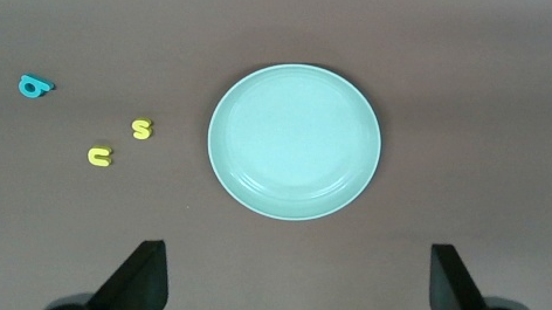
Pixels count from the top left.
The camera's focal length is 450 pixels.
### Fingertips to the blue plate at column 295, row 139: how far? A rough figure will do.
38 cm

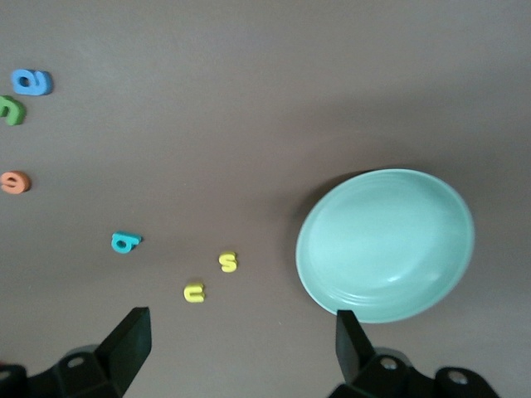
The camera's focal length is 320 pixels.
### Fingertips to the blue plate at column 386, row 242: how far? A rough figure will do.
27 cm

